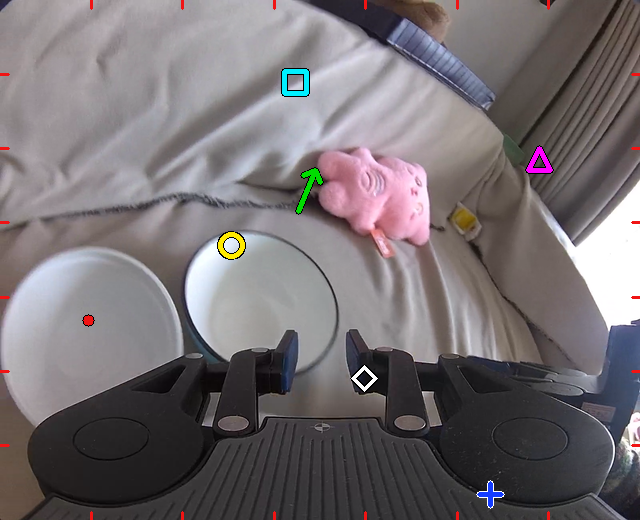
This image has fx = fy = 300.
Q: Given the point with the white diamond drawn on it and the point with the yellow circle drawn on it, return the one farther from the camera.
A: The point with the yellow circle drawn on it is the more distant one.
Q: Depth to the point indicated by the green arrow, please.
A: Approximately 44.7 cm.
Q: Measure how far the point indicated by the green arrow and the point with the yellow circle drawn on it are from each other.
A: Roughly 23.5 cm.
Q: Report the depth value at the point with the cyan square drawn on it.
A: The camera is 31.8 cm from the point with the cyan square drawn on it.
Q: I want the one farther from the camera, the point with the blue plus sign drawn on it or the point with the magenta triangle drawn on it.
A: The point with the magenta triangle drawn on it is the farther one.
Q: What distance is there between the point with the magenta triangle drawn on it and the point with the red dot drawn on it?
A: approx 115.0 cm
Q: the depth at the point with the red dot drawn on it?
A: That's 21.5 cm.
